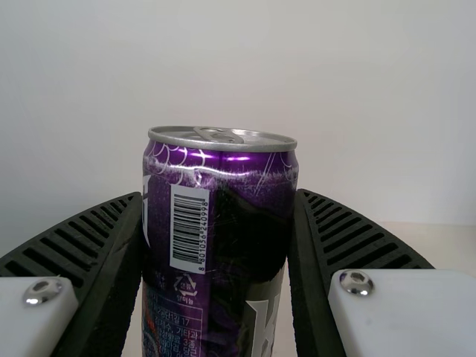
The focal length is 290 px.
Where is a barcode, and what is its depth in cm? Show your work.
Location: (190, 228)
Opposite edges: (169, 228), (207, 229)
Apparent size = sqrt((207 - 169)^2 + (229 - 228)^2) = 38 px
Real size ≈ 1.2 cm
Depth = focal length * real size / apparent size = 290 * 1.2 / 38 = 9.2 cm
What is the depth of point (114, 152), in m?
0.289
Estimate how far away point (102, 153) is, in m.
0.290
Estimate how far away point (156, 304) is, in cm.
10.0
